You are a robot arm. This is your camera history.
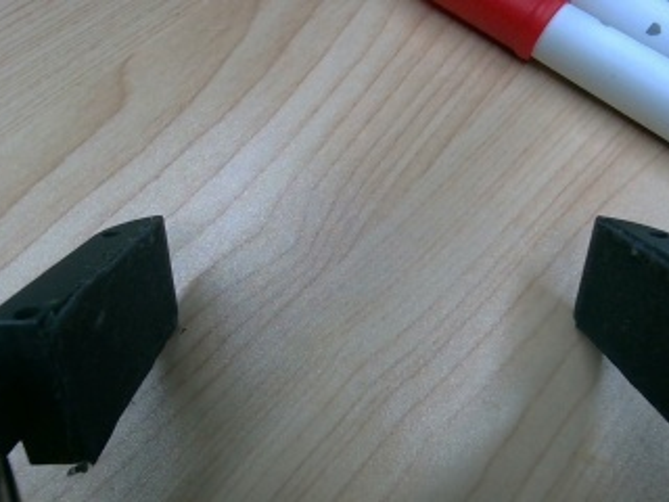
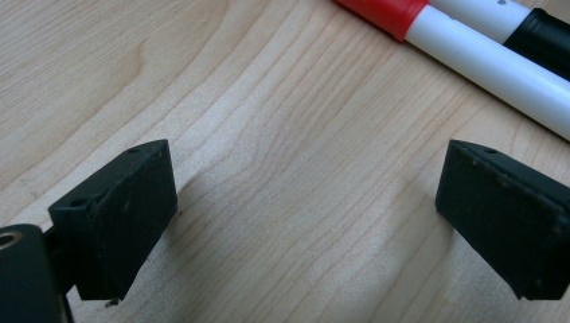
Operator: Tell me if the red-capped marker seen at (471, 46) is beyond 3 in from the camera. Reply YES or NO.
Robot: YES
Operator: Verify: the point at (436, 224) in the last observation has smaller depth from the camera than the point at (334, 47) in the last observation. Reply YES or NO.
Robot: YES
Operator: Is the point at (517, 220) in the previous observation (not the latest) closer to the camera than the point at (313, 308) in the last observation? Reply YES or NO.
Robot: NO
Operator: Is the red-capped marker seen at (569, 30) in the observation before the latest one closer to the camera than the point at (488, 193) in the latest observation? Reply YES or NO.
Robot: NO
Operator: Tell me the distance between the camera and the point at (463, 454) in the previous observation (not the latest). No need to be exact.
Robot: 3 in
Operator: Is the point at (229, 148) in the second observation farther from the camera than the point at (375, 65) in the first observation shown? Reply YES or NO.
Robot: NO
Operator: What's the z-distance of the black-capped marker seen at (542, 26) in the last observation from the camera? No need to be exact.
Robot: 4 in
